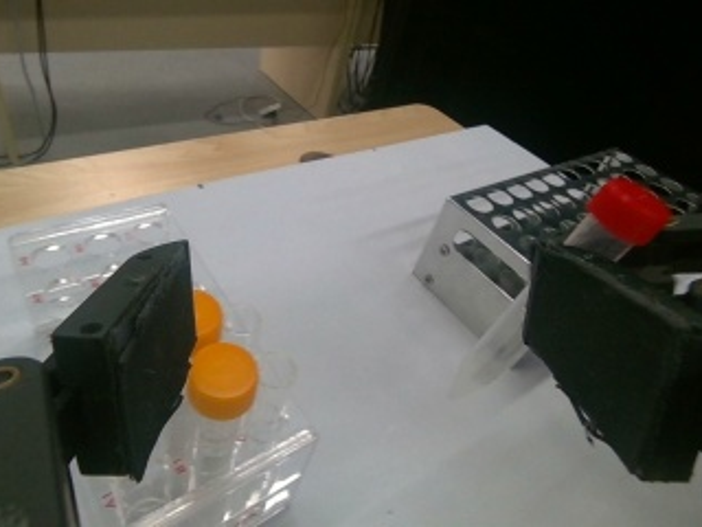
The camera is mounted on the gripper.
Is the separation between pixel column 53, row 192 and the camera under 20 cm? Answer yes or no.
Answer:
no
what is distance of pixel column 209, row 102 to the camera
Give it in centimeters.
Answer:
196.8
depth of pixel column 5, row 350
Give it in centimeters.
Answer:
24.6
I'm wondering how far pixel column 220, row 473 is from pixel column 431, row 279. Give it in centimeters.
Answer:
23.5
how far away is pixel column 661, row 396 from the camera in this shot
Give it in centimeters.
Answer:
7.1
